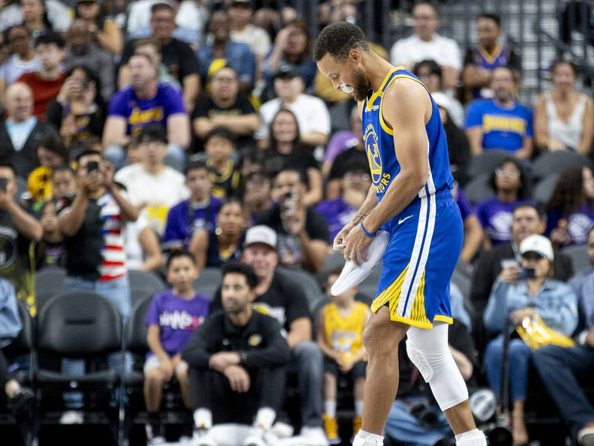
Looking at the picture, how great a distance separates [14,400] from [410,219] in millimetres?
6748

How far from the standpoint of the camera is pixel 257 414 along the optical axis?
1711 cm

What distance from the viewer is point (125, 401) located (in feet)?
59.7

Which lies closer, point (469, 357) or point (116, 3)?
point (469, 357)

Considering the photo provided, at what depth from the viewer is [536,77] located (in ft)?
90.5

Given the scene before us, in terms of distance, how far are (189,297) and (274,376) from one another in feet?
5.55

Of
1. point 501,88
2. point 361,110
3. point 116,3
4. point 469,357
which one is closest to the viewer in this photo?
point 361,110

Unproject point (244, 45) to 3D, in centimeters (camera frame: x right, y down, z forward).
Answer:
(-57, -192, 2609)

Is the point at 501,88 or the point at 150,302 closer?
the point at 150,302

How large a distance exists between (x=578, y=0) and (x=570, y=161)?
485 centimetres

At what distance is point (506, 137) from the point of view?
2350 cm

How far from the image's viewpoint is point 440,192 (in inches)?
434

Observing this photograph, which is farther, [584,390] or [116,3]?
[116,3]

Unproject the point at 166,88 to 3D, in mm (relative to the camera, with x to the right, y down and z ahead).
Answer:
(-1278, -1315, 23754)

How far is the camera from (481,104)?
77.3 ft

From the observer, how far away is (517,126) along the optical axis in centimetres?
2350

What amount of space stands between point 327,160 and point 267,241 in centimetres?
468

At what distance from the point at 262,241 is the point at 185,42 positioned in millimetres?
7975

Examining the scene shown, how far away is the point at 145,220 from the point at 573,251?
387cm

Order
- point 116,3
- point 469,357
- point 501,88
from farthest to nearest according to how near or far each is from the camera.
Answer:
point 116,3
point 501,88
point 469,357

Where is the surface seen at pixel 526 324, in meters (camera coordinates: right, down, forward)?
(1.68, 0.74, 17.71)

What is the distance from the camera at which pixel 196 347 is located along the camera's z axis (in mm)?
17096

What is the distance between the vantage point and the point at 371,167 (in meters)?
11.5
